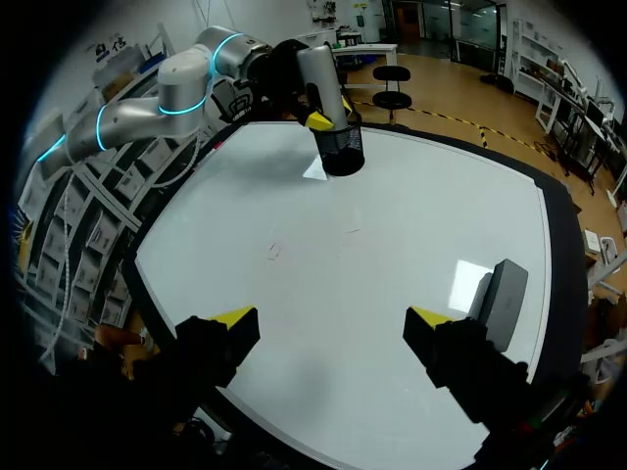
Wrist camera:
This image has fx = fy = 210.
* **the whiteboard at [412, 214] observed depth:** 11.5 inches
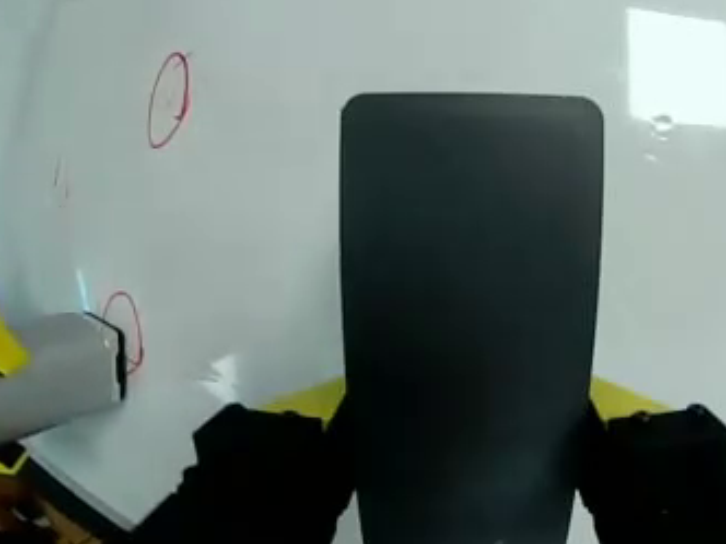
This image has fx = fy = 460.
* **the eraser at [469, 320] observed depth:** 3.3 inches
